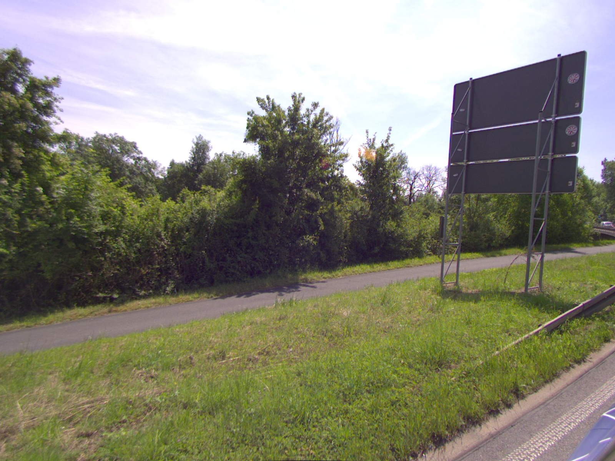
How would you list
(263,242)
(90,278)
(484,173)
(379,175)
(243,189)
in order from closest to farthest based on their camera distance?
(484,173) → (90,278) → (263,242) → (243,189) → (379,175)

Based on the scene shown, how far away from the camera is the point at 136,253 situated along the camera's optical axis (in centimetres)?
1116

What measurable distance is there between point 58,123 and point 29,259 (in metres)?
4.67

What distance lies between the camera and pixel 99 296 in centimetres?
961

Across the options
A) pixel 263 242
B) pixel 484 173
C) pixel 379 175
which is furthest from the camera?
pixel 379 175

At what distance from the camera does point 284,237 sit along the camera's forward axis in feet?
52.8

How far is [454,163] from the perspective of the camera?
10084 mm

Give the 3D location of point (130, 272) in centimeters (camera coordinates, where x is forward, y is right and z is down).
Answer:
(1109, -511, 116)

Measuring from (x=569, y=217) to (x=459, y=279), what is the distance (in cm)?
2179

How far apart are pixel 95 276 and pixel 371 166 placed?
1238 cm

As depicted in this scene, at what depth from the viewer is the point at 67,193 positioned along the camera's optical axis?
10.2 meters

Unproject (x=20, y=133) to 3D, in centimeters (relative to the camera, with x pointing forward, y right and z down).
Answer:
(1136, -855, -280)

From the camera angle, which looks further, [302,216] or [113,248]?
[302,216]

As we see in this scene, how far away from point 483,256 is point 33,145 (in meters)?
18.3

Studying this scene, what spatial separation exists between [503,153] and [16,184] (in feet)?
43.8

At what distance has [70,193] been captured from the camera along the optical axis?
11.4 meters

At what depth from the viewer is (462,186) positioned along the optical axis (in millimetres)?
9984

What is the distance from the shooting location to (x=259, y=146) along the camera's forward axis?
52.8ft

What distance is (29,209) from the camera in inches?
389

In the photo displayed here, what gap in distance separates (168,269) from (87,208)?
109 inches

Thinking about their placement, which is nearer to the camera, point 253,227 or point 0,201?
point 0,201

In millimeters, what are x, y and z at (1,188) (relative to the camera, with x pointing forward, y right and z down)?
(9779, -7830, -1031)

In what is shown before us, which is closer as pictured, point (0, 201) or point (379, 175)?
point (0, 201)
